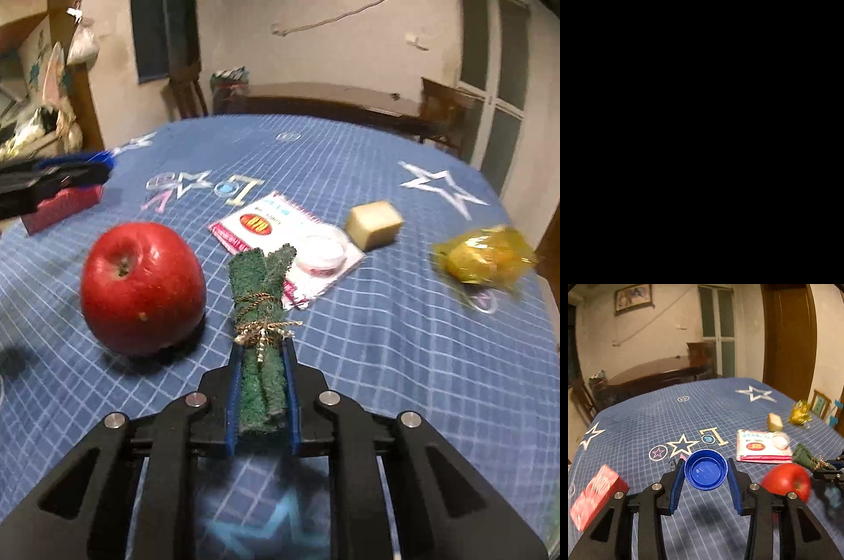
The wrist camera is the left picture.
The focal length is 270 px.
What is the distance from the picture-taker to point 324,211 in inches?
10.07

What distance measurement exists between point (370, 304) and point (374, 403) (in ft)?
0.226

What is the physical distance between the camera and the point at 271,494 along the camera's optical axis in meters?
0.095

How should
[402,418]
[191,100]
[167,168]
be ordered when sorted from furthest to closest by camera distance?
[191,100] > [167,168] > [402,418]

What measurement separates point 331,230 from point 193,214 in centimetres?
13.6

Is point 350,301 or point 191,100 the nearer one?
point 350,301

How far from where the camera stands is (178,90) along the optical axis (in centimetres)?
129.8

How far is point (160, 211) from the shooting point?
0.853ft

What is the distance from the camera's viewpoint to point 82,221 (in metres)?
0.260

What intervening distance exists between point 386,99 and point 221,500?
1.586 m

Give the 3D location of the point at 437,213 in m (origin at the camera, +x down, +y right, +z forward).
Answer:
(-0.078, 0.185, 0.266)

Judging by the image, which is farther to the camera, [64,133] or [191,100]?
[191,100]

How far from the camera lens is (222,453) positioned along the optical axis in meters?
0.059

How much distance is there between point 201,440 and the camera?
59 millimetres

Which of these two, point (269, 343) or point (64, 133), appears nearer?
point (269, 343)

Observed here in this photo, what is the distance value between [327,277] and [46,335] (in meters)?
0.226

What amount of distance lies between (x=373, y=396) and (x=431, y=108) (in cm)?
197.4

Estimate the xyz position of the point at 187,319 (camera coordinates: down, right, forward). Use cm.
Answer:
(2.0, -4.7, 12.9)

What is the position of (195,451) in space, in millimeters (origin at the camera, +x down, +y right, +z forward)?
(46, -22, 58)

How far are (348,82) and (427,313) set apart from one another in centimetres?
199.8

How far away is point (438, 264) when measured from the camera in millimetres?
205

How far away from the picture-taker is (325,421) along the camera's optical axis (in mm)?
69

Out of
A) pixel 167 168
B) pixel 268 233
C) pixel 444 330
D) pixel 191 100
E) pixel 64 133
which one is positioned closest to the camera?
pixel 444 330
